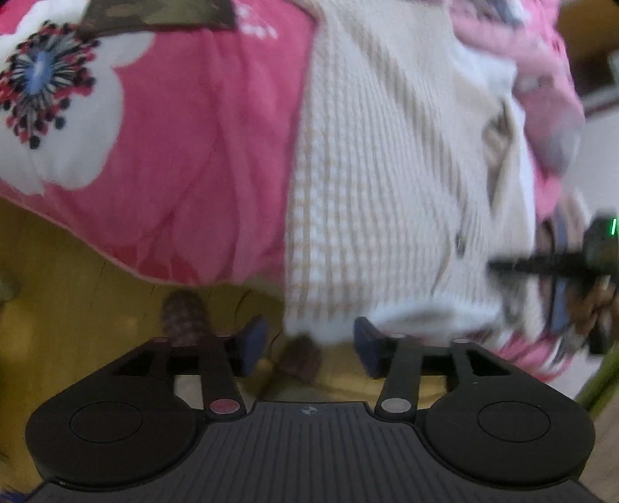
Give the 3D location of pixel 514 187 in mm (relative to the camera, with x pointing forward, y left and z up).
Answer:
(357, -314, 107)

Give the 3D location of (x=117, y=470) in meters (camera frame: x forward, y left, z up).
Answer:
(0.035, 0.037, -0.041)

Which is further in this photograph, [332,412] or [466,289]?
[466,289]

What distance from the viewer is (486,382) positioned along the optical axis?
0.06 m

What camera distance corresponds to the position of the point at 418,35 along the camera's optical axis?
0.30 m

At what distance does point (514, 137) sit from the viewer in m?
0.38

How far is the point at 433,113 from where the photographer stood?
0.26 meters

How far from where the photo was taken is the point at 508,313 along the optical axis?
0.32 m

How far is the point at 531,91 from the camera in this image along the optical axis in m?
0.53

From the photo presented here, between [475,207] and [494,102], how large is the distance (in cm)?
26.5

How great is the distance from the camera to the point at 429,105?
260 millimetres

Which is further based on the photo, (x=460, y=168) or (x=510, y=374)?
(x=460, y=168)

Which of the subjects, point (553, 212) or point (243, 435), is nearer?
point (243, 435)

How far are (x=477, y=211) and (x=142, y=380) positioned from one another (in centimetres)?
33.1

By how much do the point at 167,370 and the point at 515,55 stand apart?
36.28 inches

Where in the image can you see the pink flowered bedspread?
(194, 174)

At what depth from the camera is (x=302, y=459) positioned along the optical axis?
47 mm

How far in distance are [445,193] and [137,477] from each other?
11.94 inches
